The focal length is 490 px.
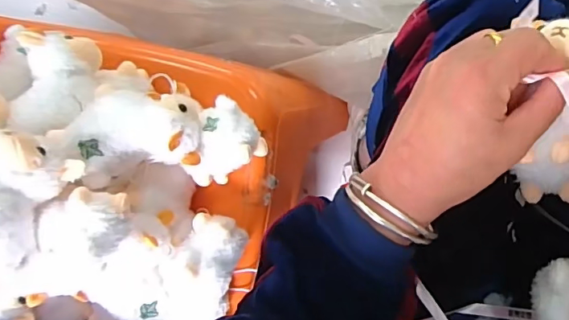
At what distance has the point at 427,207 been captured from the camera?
282mm

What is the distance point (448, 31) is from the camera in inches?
13.91

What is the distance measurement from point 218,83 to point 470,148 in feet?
1.171

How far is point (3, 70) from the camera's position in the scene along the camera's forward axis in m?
0.554

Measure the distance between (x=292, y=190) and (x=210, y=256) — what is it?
16.8 centimetres

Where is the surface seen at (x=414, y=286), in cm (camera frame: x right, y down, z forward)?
(9.6, 9.3, 34.3)

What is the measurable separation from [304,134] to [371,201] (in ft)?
1.210

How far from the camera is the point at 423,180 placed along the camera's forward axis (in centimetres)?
27.7

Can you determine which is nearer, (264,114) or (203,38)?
(264,114)

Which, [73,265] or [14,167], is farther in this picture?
[73,265]

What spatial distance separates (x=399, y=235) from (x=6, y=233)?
0.295m

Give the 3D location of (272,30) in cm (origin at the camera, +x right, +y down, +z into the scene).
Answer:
(-1.1, -20.8, 84.4)

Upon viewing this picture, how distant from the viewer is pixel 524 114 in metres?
0.267

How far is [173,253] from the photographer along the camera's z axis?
19.48 inches

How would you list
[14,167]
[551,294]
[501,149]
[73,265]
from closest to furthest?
[501,149], [551,294], [14,167], [73,265]

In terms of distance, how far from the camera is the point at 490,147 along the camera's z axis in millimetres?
265

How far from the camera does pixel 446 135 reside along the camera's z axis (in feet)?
0.877

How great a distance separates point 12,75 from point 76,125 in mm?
140

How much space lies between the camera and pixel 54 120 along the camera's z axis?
0.496 m

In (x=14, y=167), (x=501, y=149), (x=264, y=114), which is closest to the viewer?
(x=501, y=149)

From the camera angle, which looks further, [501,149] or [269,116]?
[269,116]

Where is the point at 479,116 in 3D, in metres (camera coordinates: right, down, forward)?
(0.108, -0.024, 0.259)

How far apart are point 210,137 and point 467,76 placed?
11.55 inches
